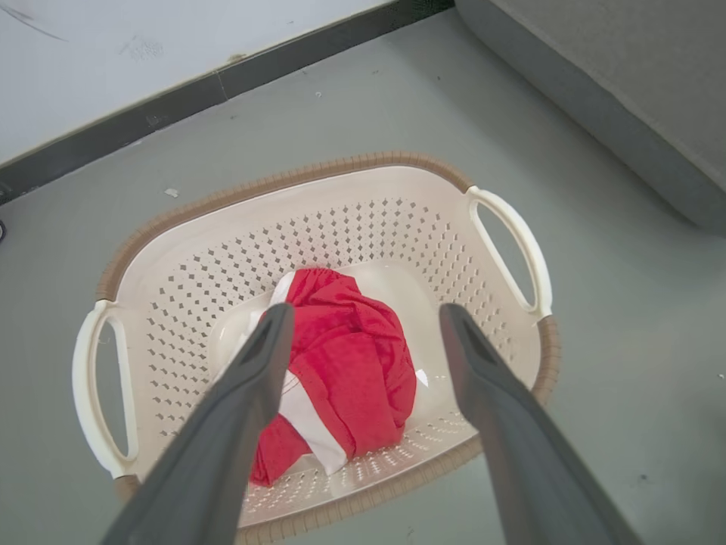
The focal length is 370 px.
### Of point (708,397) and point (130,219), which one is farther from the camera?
From the camera's viewpoint, the farther of point (130,219) and point (708,397) is point (130,219).

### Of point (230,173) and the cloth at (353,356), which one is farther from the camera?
From the camera's viewpoint, the farther of the cloth at (353,356) and point (230,173) is point (230,173).

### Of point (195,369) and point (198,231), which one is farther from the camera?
From the camera's viewpoint, the farther of point (198,231) and point (195,369) is point (195,369).

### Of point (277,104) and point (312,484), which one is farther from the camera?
From the camera's viewpoint, the farther of point (312,484) and point (277,104) is point (277,104).

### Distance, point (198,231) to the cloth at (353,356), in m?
The direct distance between point (198,231) and the cloth at (353,356) works out to 0.167 m.

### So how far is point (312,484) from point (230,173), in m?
In the real scene, point (312,484) and point (230,173) are separated by 0.380 m, point to point.

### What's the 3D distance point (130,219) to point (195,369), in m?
From point (130,219) to point (195,369) it is 0.235 m.

